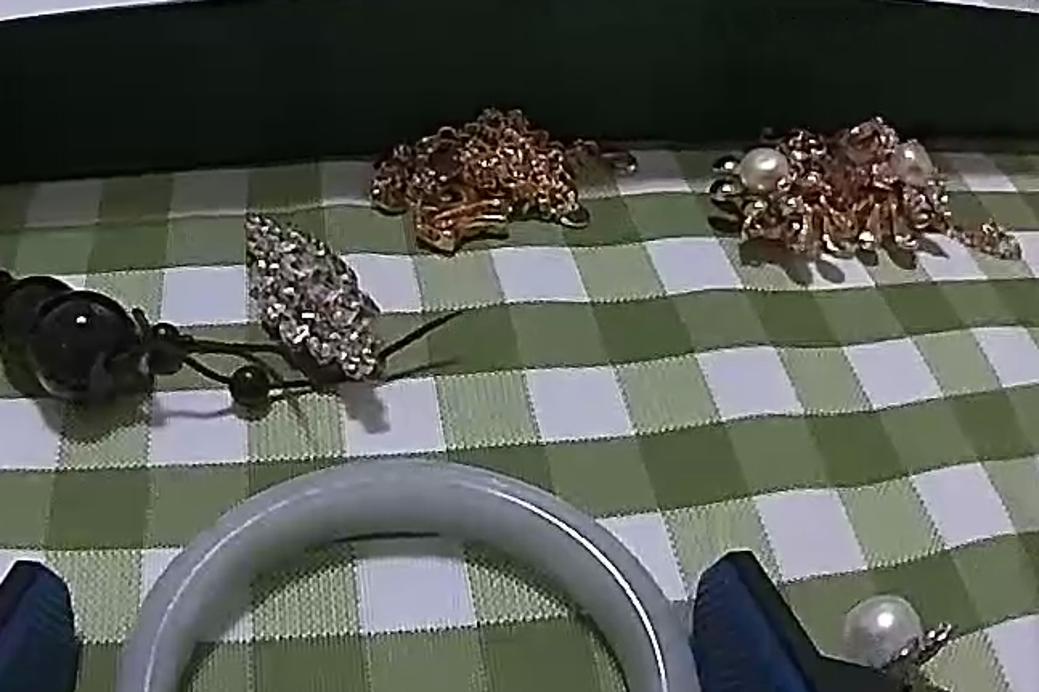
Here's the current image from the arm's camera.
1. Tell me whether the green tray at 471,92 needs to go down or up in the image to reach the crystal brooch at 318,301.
down
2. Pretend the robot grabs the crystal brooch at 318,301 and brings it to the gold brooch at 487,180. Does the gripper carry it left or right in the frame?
right
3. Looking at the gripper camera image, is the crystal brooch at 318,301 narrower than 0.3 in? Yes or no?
no
